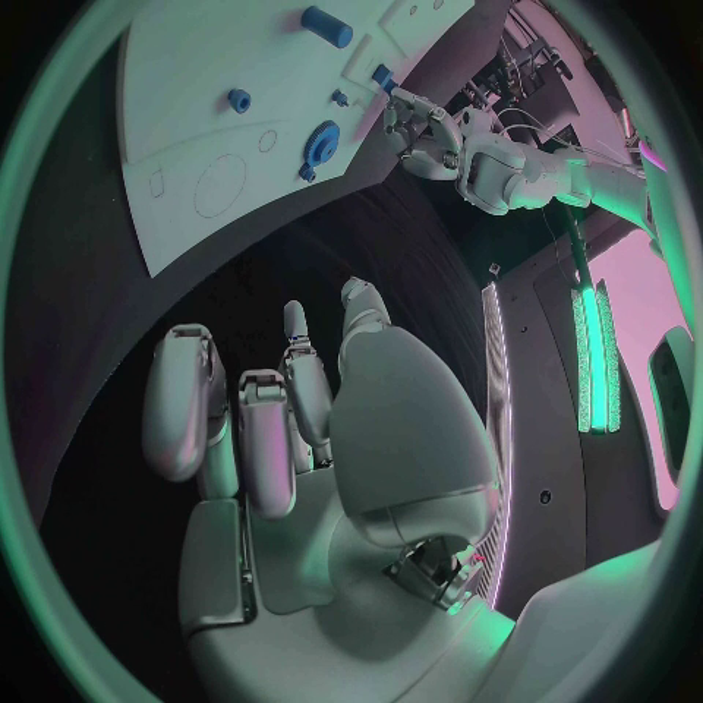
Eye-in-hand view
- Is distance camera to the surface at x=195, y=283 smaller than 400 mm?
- Yes.
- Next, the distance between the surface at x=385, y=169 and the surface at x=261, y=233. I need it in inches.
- They're about 22.1 in apart.
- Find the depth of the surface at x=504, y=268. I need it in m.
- Roughly 2.131 m from the viewpoint.
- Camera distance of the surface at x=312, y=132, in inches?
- Looks like 7.6 in.
